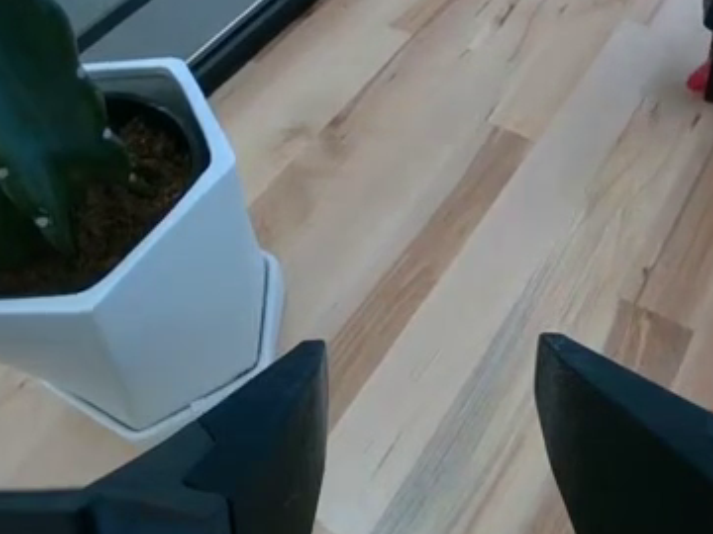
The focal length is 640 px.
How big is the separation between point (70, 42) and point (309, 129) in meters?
0.257

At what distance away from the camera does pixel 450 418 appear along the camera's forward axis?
0.326m

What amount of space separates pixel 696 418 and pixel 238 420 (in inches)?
2.07

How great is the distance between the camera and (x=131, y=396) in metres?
0.274

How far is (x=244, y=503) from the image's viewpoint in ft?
0.204

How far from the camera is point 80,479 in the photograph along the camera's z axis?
32.5cm

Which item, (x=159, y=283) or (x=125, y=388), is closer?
(x=159, y=283)

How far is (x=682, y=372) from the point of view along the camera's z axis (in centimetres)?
32.7

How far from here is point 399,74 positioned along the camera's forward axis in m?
0.475

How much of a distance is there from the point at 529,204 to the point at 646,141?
97 millimetres

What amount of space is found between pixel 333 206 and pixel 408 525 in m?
0.197

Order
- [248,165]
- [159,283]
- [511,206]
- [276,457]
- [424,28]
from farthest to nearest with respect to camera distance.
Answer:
[424,28] → [248,165] → [511,206] → [159,283] → [276,457]

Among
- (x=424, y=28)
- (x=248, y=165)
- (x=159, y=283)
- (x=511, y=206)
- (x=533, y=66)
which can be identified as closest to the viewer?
(x=159, y=283)

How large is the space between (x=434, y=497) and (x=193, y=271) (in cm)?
15.7

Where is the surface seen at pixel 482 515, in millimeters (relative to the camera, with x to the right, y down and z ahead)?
(59, 116, 299)

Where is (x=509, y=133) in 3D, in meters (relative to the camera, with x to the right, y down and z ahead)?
(0.104, -0.091, 0.431)

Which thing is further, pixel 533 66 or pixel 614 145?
pixel 533 66

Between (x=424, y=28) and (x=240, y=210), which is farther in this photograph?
(x=424, y=28)

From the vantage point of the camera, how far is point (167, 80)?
280 millimetres

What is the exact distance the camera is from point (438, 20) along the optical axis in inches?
19.92

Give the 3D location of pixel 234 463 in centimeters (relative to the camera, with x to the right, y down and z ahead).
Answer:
(-1.2, 2.0, 6.5)

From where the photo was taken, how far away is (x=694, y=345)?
335 millimetres

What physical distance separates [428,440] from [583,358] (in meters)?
0.237
